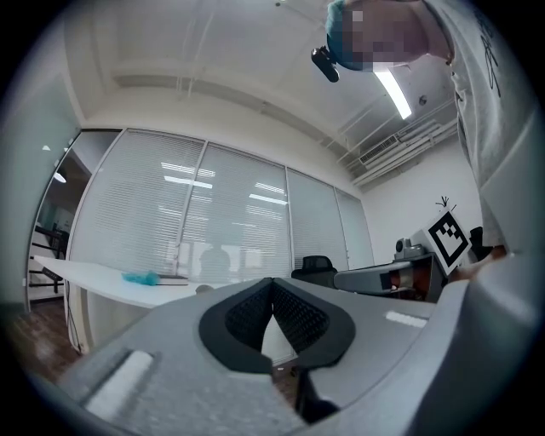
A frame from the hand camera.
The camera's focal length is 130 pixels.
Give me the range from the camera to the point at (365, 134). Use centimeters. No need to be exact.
214 cm

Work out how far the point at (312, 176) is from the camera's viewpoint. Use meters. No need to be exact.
2.02 m

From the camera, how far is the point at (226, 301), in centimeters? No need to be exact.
7 cm

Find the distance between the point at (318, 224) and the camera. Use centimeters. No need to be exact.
171 cm

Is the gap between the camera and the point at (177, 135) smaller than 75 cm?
No

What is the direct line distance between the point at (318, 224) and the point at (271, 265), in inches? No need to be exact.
35 in

